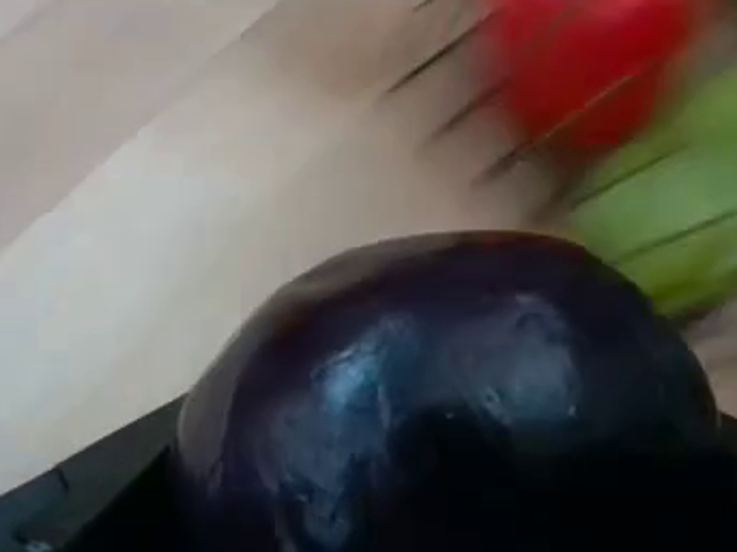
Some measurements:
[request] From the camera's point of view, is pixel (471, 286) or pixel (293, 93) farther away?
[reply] pixel (293, 93)
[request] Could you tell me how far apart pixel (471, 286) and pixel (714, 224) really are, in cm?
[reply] about 20.2 cm
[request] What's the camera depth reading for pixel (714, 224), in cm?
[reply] about 24.0 cm
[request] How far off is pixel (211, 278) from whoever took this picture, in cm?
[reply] about 20.3 cm
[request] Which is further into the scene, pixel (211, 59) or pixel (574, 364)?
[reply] pixel (211, 59)
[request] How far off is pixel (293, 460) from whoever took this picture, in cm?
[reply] about 6.5 cm
